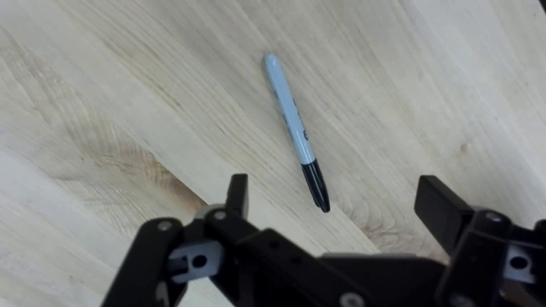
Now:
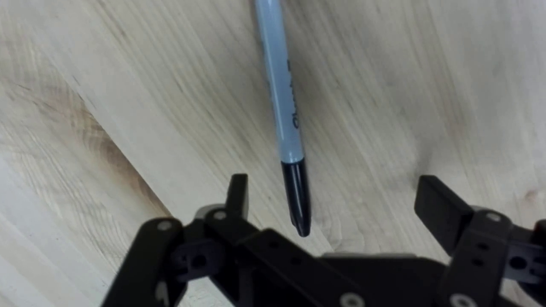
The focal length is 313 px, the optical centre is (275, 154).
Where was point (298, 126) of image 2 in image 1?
[308, 138]
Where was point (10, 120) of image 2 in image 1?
[98, 182]
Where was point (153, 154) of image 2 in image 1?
[208, 181]
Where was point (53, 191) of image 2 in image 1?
[134, 227]
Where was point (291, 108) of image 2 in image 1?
[301, 127]
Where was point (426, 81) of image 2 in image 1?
[381, 92]
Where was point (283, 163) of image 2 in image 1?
[302, 164]
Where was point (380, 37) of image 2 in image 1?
[346, 72]
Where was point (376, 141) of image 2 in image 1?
[359, 136]
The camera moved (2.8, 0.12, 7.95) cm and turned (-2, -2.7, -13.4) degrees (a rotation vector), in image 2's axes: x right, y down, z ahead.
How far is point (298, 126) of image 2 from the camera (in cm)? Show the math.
Match in image 1: (308, 138)
Lens distortion: small
Without the rotation = (308, 138) rotated by (2, 2.7, 13.4) degrees = (327, 137)
Disparity in x = 327 - 298 = 29 px
Pixels from centre = 327 - 275 = 52 px
Depth = (focal length · move right - pixels from centre · move ahead) / disparity = (313 · 2.8 - 52 · 7.95) / 29 = (876.4 - 413.4) / 29 = 463 / 29 = 16.0 cm
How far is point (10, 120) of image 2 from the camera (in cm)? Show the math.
Match in image 1: (98, 182)
Lens distortion: small
Without the rotation = (98, 182) rotated by (2, 2.7, 13.4) degrees = (117, 132)
Disparity in x = 117 - 10 = 107 px
Pixels from centre = 117 - 275 = -158 px
Depth = (focal length · move right - pixels from centre · move ahead) / disparity = (313 · 2.8 - (-158) · 7.95) / 107 = (876.4 - (-1256.1)) / 107 = 2132.5 / 107 = 19.9 cm
